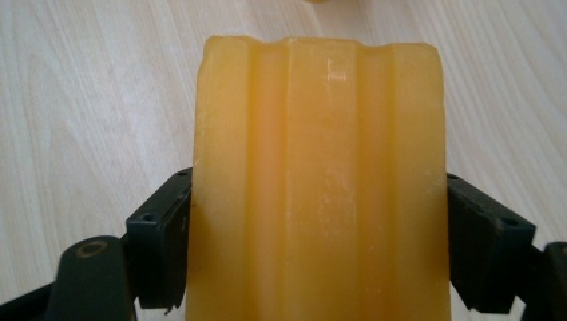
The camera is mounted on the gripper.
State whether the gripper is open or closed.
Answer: Open, with its fingers apart
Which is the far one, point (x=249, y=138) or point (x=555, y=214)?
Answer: I think point (x=555, y=214).
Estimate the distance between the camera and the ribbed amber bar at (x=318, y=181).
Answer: Approximately 7.3 centimetres.
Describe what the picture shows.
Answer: A yellow-orange block with lengthwise grooves sits between two black gripper fingers above a light wood-grain surface.
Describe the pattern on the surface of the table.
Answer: The table has a pale wood-grain pattern of fine streaks.
